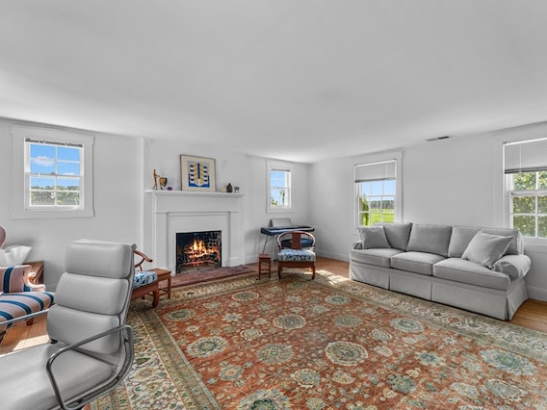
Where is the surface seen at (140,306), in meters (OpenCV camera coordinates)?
(-1.69, 1.29, 3.55)

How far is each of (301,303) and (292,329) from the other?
73cm

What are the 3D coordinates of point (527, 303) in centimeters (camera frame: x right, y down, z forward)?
(337, 131, 354)

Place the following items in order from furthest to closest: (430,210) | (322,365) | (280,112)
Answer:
(430,210) → (280,112) → (322,365)

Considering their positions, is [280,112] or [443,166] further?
[443,166]

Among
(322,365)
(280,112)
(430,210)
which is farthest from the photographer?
(430,210)

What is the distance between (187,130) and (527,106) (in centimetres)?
432

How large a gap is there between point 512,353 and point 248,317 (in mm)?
2522

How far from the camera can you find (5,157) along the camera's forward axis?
3752 mm

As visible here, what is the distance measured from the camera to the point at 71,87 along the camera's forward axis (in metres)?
2.70

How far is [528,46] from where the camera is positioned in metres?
1.89

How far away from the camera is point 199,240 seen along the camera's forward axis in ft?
18.1

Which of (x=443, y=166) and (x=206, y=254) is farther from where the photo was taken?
(x=206, y=254)

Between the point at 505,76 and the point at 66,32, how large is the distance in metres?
3.40

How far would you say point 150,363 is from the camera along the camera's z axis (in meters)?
2.30

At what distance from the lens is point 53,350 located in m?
1.62

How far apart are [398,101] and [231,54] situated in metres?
1.89

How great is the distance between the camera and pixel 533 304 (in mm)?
3500

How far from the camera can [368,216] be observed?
19.3 feet

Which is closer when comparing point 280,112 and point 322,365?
point 322,365

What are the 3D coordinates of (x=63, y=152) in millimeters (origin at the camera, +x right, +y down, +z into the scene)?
(-3111, -777, 4183)

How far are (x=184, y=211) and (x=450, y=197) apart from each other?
4671 millimetres

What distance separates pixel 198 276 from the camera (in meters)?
4.91
